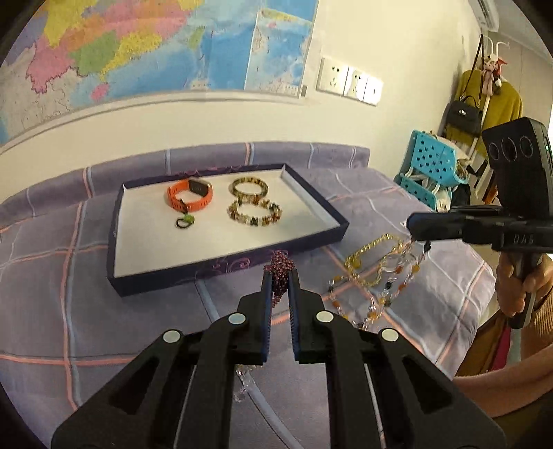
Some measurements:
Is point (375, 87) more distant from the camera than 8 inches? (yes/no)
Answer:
Yes.
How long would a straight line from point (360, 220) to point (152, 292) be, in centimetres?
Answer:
roughly 32.2 centimetres
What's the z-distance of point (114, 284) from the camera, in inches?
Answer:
Maybe 5.9 inches.
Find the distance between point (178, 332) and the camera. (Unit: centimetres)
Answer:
Roughly 6.7 centimetres from the viewpoint.
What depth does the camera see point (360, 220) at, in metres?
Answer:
I'd say 0.344 metres.
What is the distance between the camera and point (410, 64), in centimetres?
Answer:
48.7 centimetres or so.
